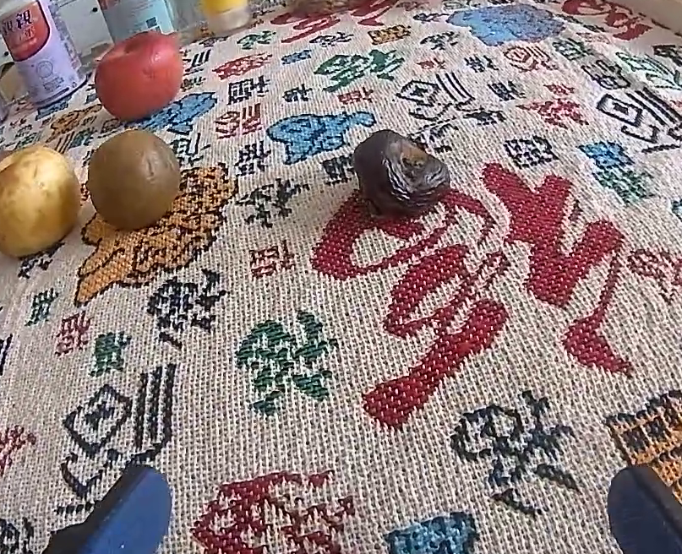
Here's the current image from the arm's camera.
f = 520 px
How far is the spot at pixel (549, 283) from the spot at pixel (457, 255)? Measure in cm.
About 3.6 cm, straight-line.
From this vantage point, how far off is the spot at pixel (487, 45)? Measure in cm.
The spot at pixel (487, 45) sits about 32.6 cm away.
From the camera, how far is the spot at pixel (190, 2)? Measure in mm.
456 mm or so.
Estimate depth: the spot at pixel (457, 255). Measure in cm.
It's roughly 19.1 cm from the lens.
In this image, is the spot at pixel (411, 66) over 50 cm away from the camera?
No.
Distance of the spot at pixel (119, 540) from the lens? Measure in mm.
Roughly 82 mm from the viewpoint.
